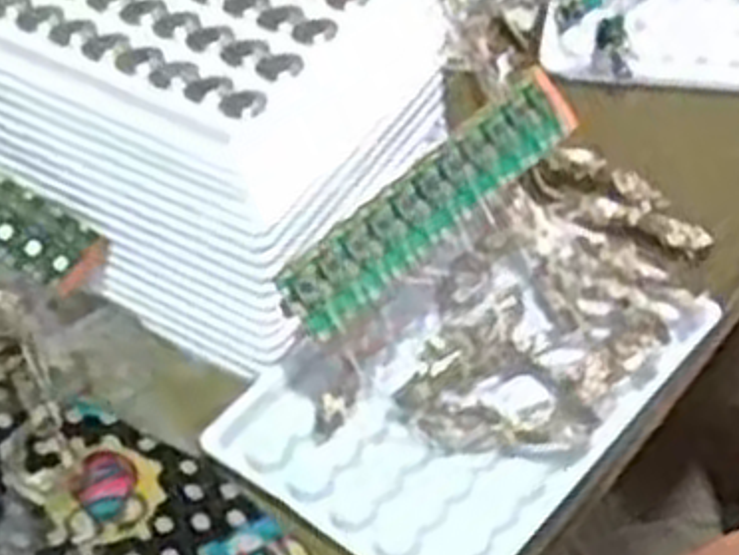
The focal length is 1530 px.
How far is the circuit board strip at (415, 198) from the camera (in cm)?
42.9
